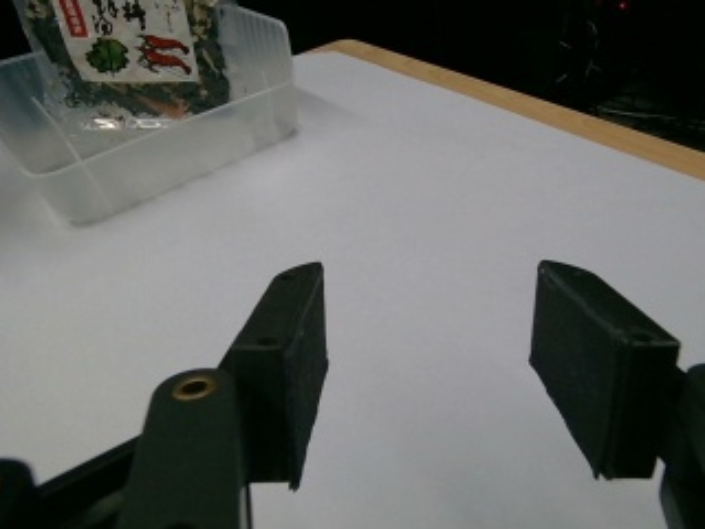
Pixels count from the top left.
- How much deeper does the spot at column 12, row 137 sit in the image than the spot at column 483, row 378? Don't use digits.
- Fifteen centimetres.
